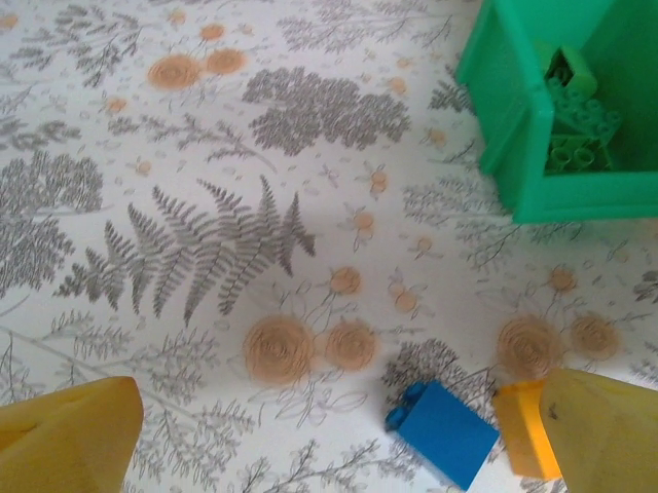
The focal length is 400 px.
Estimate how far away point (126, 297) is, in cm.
23.8
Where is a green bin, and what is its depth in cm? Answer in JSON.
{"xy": [535, 195], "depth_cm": 23.2}
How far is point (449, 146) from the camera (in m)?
0.30
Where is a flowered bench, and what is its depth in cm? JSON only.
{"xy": [206, 154], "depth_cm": 28.6}
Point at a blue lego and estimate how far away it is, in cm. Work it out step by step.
Pixel: (442, 431)
Endpoints: (423, 456), (466, 404)
Span in the image = √((466 − 423)² + (456 − 404)²) = 67 px
Physical span ≈ 3.1 cm
Distance from the camera = focal length × physical span / span in the image = 400 × 3.1 / 67 = 18.5 cm
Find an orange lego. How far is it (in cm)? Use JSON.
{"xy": [517, 429], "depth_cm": 19.6}
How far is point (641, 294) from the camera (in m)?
0.25
